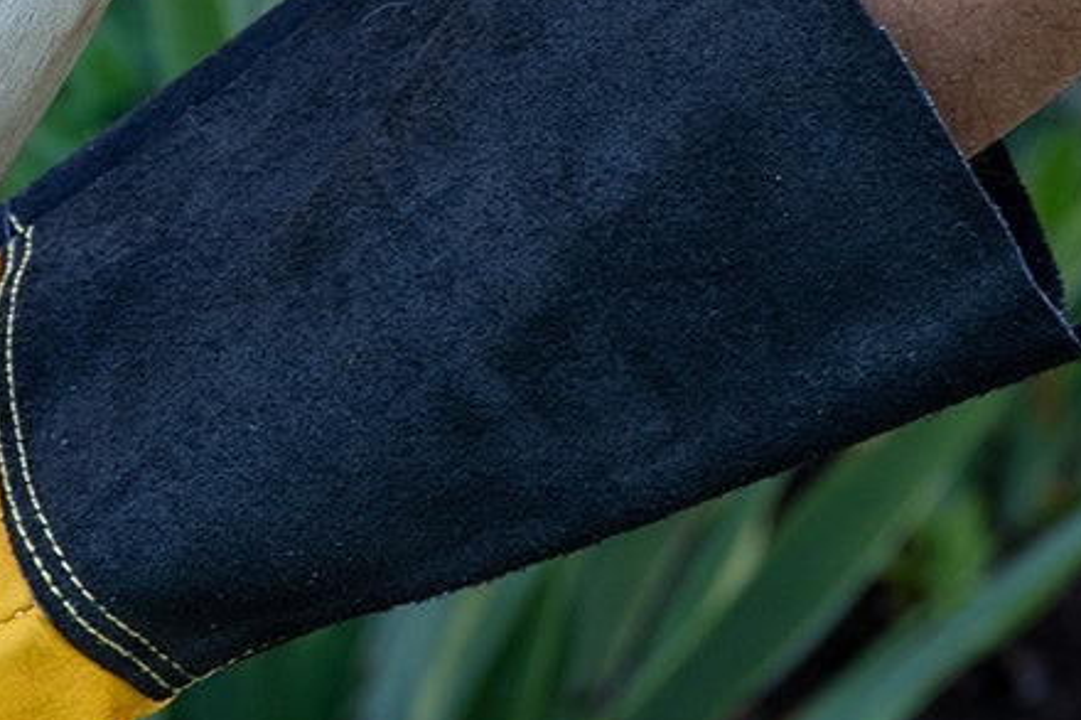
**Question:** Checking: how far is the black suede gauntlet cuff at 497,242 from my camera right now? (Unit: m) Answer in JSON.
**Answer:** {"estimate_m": 0.507}

